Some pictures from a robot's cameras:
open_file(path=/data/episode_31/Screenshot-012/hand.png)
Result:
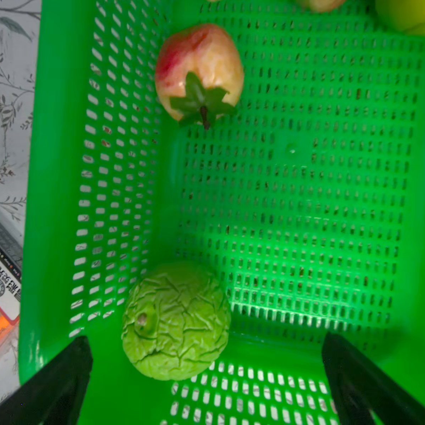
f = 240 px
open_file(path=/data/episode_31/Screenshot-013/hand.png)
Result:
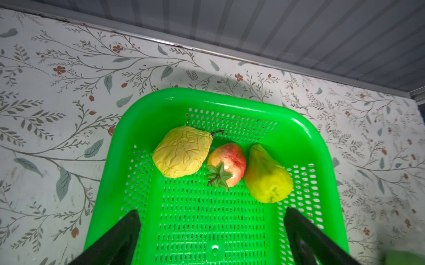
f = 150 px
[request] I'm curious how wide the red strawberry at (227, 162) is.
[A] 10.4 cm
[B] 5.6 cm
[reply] B
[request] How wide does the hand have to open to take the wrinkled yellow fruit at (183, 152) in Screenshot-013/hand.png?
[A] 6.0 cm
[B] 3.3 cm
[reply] A
